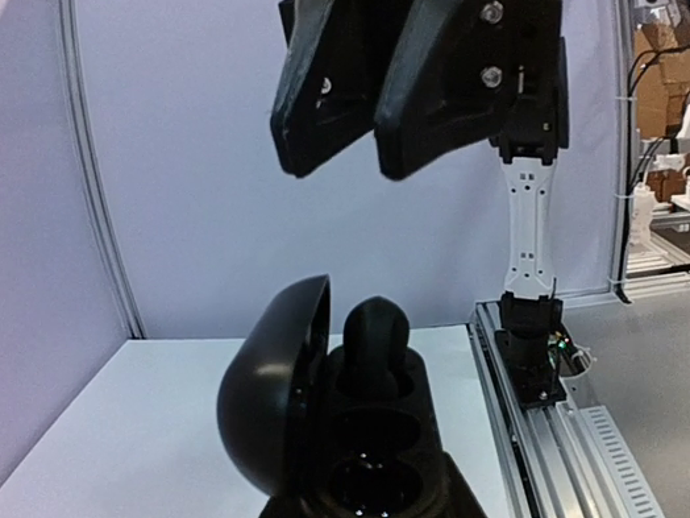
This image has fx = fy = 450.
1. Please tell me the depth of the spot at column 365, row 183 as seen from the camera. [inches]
30.2 in.
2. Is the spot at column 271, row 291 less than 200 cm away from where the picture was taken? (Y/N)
Y.
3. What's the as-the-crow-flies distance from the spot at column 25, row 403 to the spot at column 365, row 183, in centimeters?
69.9 cm.
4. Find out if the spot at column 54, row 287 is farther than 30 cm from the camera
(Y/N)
Y.
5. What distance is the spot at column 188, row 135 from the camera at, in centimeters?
76.8 cm.
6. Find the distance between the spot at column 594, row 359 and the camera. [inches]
24.4 in.
